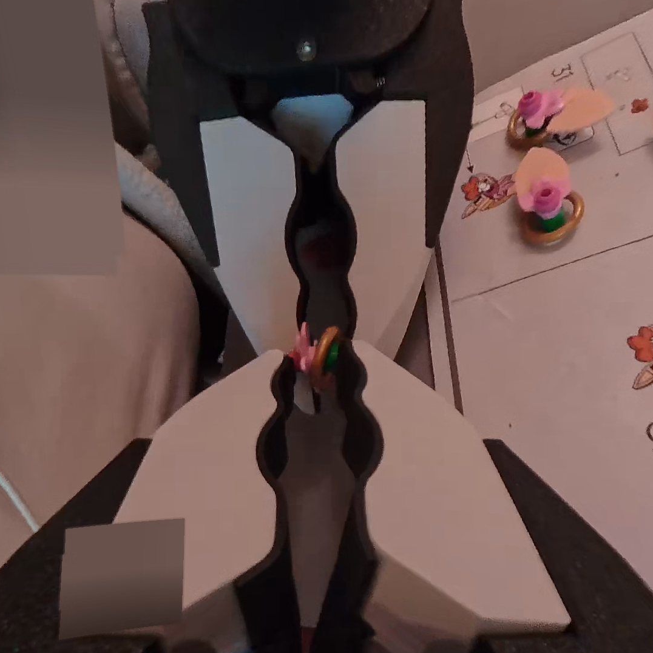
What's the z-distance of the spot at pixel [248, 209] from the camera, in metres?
Approximately 0.149 m.
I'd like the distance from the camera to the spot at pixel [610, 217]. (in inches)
Approximately 6.2 in.
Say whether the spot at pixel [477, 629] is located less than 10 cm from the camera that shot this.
Yes.
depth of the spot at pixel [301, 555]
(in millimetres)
Approximately 150 mm.
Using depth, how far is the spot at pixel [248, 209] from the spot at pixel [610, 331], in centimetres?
Approximately 10.9 cm.
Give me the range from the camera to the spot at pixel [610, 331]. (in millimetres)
Approximately 138 mm.
